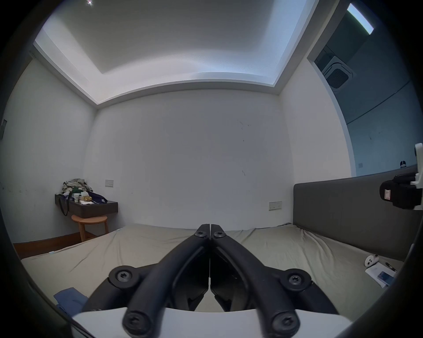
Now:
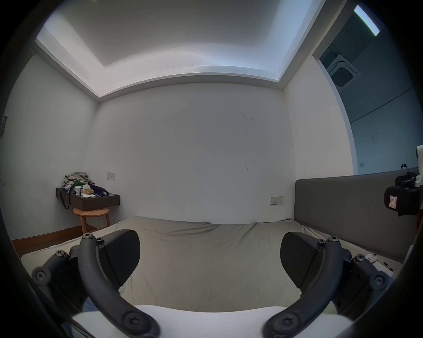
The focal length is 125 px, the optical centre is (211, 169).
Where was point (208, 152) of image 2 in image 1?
[206, 159]
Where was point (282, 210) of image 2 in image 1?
[281, 215]
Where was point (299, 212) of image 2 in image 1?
[298, 216]
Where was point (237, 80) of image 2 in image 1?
[234, 86]
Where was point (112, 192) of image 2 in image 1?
[110, 199]
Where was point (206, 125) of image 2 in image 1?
[203, 132]
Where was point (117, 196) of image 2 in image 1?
[116, 203]
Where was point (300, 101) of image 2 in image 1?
[296, 105]
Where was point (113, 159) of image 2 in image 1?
[111, 166]
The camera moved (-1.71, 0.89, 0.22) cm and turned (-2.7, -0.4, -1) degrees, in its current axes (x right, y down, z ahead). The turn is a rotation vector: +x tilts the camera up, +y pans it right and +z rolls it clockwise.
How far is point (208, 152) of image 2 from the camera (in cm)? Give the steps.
Match in image 1: (206, 159)
Lens distortion: small
With the camera's turn undone = (206, 159) rotated by (2.7, 0.4, 1) degrees = (207, 153)
Parallax in x = 207 - 208 = -1 px, too small to triangulate
Estimated depth ≈ 141.7 cm
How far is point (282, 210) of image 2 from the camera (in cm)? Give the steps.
Match in image 1: (281, 215)
Lens distortion: too large to triangulate
Estimated depth ≈ 132.8 cm
